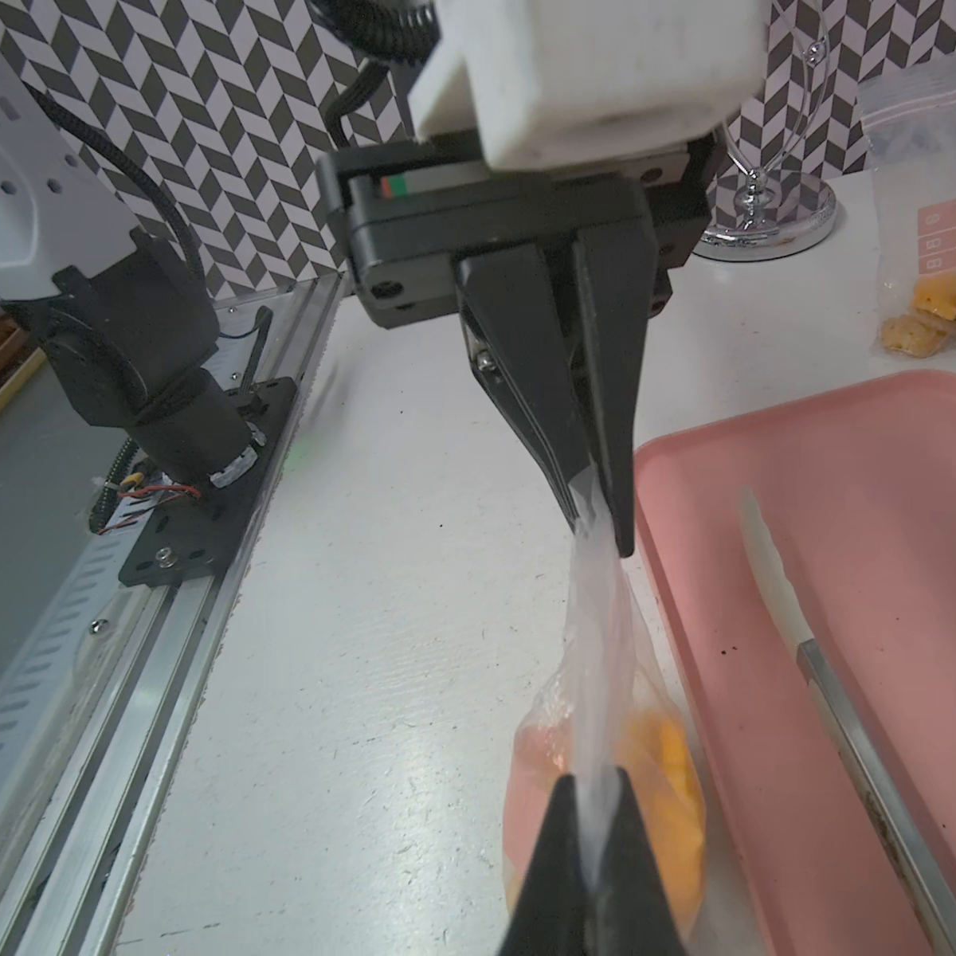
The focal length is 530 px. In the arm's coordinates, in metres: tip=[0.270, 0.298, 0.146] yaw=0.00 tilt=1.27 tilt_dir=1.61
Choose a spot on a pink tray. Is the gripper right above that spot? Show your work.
Pink tray: at (903, 476)
Going straight down, the gripper lands at: (604, 944)
Error right in the picture ≈ 0.182 m
Error up in the picture ≈ 0.194 m
Picture right, in the arm's axes = (cos(yaw), sin(yaw)) = (cos(0.00), sin(0.00)) = (1.000, 0.000)
Picture up, in the arm's axes = (-sin(yaw), cos(yaw)) = (0.000, 1.000)
Move = error right · picture right + error up · picture up = 0.182 · (1.000, 0.000) + 0.194 · (0.000, 1.000) = (0.182, 0.194) m
New position = tip + move = (0.270, 0.298) + (0.182, 0.194) = (0.452, 0.492) m
Distance to move = √(0.182² + 0.194²) = 0.266 m
Lined up (within 0.02 m)? 0.266 ≥ 0.02, so no
